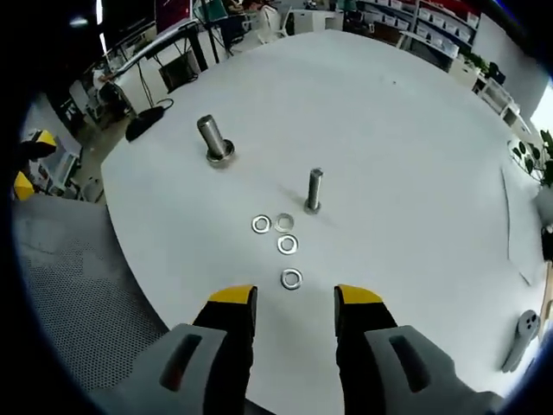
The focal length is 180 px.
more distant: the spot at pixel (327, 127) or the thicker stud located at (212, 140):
spot at pixel (327, 127)
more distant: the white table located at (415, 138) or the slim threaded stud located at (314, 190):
white table
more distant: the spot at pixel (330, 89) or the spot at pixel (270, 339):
spot at pixel (330, 89)
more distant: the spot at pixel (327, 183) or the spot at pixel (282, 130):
spot at pixel (282, 130)
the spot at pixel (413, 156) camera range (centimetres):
20
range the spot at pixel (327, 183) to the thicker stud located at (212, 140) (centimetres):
13
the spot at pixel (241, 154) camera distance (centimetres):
22
